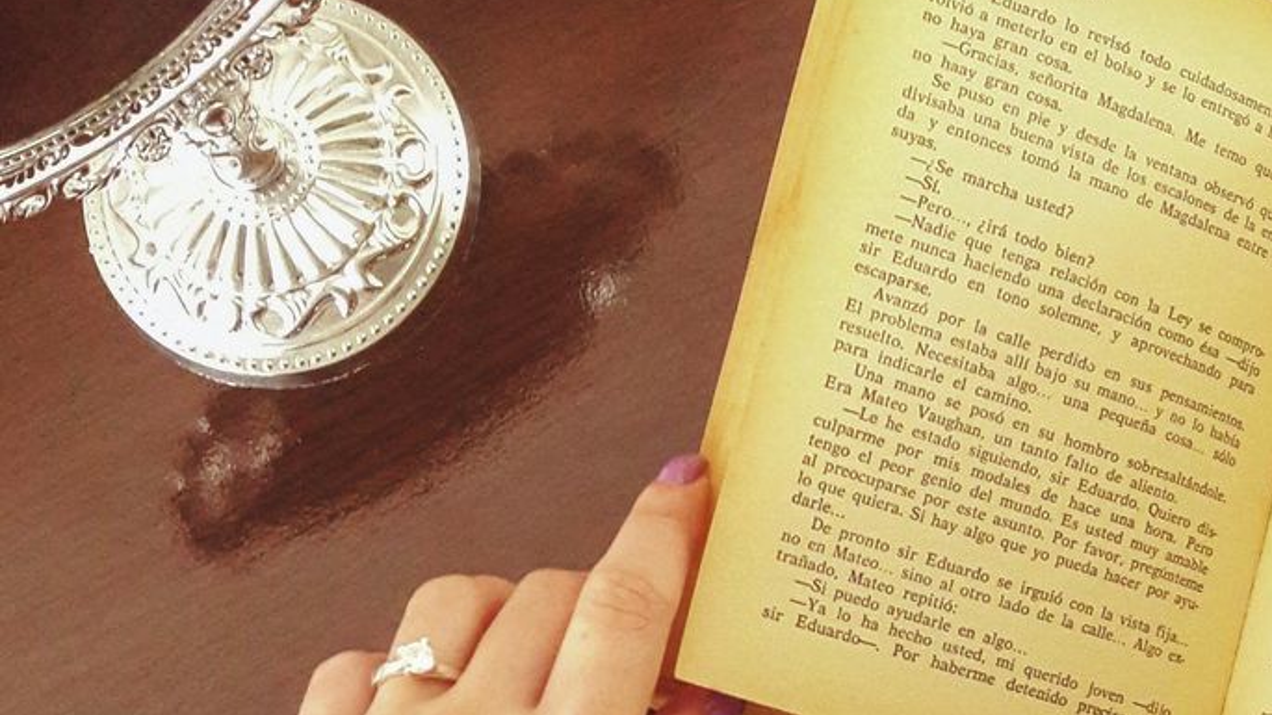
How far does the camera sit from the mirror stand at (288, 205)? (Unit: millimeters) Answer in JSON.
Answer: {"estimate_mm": 532}
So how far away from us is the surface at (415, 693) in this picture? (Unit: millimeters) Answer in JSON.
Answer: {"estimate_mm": 489}
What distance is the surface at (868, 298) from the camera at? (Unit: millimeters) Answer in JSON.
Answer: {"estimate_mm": 490}
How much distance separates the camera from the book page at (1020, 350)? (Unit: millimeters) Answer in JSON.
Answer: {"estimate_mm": 495}
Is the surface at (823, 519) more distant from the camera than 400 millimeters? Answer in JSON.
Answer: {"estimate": true}
